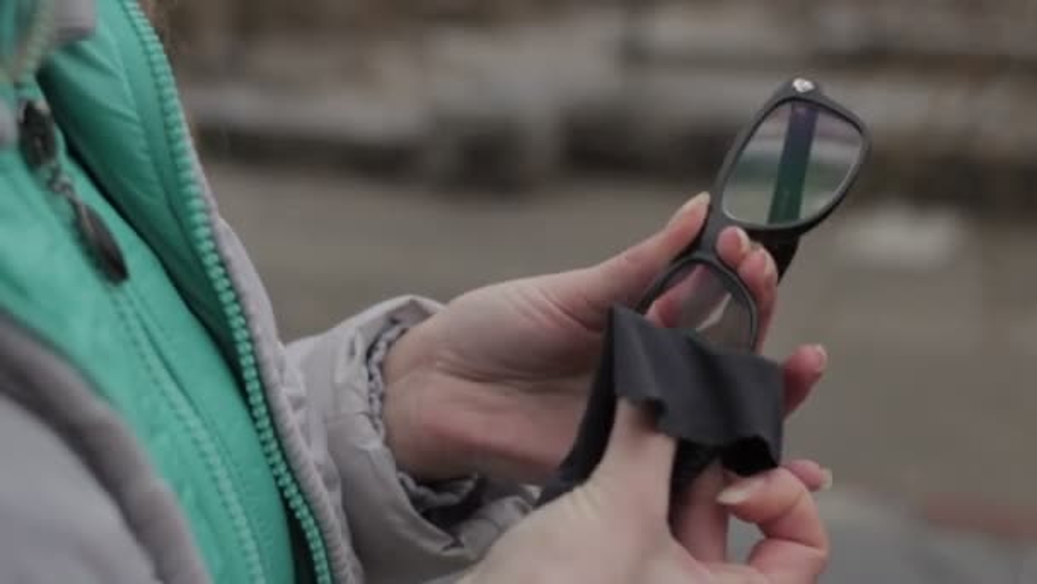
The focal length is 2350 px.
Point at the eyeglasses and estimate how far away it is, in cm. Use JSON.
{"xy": [764, 205], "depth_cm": 96.0}
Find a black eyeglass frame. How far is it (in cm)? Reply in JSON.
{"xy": [759, 231], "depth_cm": 94.8}
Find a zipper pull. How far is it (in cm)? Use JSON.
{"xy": [63, 188], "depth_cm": 81.8}
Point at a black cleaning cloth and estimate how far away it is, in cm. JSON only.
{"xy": [681, 402], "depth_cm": 88.5}
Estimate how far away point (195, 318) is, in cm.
90.4
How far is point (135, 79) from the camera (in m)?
0.887
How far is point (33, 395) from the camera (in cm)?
77.8
